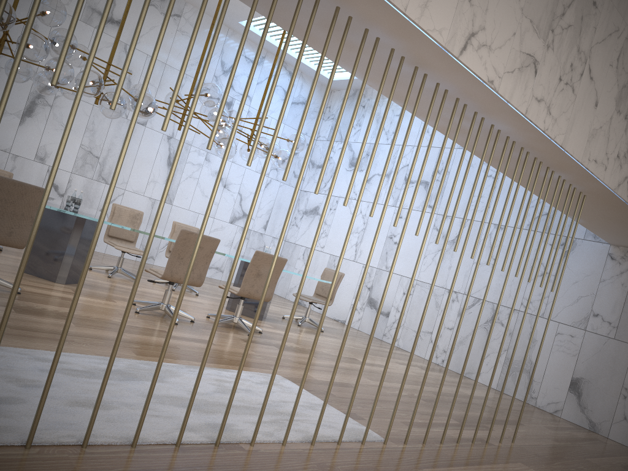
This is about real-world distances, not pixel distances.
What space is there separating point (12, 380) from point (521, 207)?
382cm

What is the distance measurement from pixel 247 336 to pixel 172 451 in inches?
144

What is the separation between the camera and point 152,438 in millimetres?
2725

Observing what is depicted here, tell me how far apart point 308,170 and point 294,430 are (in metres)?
9.75

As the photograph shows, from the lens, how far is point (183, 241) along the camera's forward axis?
5.72m

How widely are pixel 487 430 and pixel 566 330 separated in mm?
3113

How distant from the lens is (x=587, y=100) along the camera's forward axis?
434cm

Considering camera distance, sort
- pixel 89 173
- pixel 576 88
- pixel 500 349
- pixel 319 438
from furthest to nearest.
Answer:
1. pixel 89 173
2. pixel 500 349
3. pixel 576 88
4. pixel 319 438

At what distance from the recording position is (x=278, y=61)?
11838mm

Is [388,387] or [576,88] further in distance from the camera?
[388,387]

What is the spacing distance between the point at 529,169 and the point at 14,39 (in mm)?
8045

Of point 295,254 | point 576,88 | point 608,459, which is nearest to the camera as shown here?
point 576,88

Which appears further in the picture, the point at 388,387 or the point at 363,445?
the point at 388,387

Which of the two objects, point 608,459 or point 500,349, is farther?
point 608,459

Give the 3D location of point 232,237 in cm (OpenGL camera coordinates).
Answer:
(-179, -3, -1186)

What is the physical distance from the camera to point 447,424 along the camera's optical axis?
433 centimetres

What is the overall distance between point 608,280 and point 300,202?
275 inches

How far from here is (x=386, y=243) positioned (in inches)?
414

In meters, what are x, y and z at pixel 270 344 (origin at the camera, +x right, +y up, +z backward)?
(-0.51, -1.26, -6.28)

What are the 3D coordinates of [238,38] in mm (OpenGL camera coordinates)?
(-1551, 4026, -11139)

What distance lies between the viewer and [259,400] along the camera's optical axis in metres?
3.91

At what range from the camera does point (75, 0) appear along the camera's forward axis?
9.10 metres

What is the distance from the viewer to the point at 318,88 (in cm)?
1267
